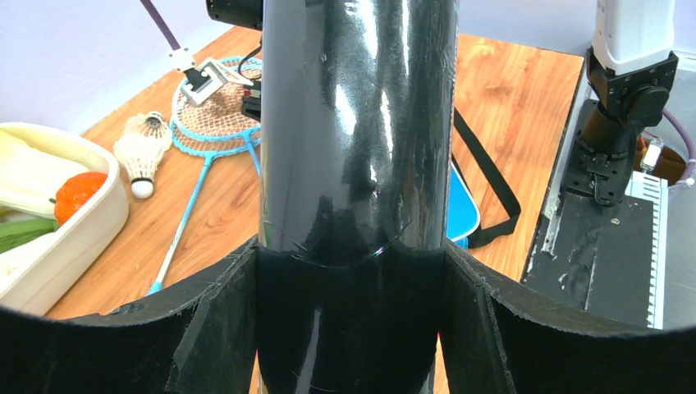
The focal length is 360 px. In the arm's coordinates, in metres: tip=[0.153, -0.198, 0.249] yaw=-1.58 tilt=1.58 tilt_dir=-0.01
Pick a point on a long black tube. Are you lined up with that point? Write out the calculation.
Long black tube: pixel (361, 55)
Spot straight below the gripper: (351, 242)
Error right in the image ~ 0.011 m
Error up in the image ~ 0.006 m
Image right, in the arm's axes = (cos(yaw), sin(yaw)) = (cos(-1.58), sin(-1.58)) = (-0.009, -1.000)
Image up, in the arm's axes = (-sin(yaw), cos(yaw)) = (1.000, -0.009)
Move = error right * image right + error up * image up = 0.011 * (-0.009, -1.000) + 0.006 * (1.000, -0.009) = (0.006, -0.011) m
New position = tip + move = (0.153, -0.198) + (0.006, -0.011) = (0.159, -0.209) m
Length of the move = sqrt(0.006**2 + (-0.011)**2) = 0.013 m
Lined up (within 0.02 m)? 0.013 < 0.02, so yes
